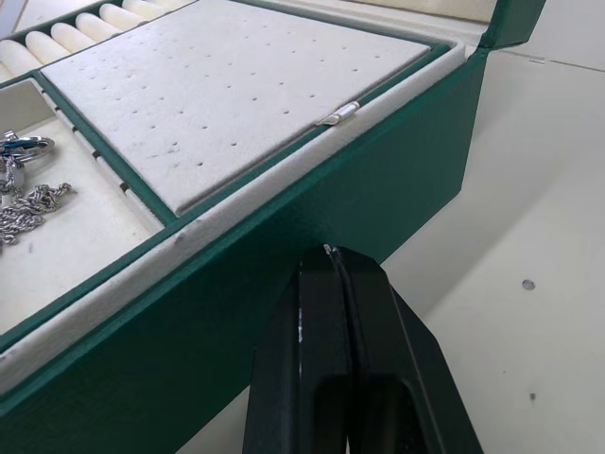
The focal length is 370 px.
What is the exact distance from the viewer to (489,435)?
0.305 feet

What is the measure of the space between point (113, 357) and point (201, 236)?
0.095ft

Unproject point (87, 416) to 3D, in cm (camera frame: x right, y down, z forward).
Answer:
(-4.4, 3.9, 7.5)

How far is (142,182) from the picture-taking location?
0.291 feet

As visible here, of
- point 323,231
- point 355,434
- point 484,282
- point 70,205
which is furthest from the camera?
point 70,205

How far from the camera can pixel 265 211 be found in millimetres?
83

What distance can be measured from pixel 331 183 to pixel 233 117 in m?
0.037

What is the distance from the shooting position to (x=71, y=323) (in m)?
0.068

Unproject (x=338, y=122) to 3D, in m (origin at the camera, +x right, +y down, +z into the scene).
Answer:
(0.009, -0.025, 0.090)

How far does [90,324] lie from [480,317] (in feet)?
0.346

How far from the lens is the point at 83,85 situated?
0.140 m

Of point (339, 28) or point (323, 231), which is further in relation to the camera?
point (339, 28)

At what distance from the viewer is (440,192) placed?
0.135 meters

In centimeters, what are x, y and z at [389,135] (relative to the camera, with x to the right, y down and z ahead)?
(2.3, -2.4, 9.5)

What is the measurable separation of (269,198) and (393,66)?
0.056 metres

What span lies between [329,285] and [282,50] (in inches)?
3.77

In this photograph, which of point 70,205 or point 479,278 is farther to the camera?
point 70,205

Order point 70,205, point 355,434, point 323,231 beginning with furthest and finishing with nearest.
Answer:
point 70,205, point 323,231, point 355,434

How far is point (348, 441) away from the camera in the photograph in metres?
0.062

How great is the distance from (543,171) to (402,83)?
8.8cm

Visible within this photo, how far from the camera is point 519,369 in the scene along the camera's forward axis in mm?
102

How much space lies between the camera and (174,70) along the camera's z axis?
0.131 m

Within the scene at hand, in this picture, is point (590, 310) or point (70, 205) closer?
point (590, 310)
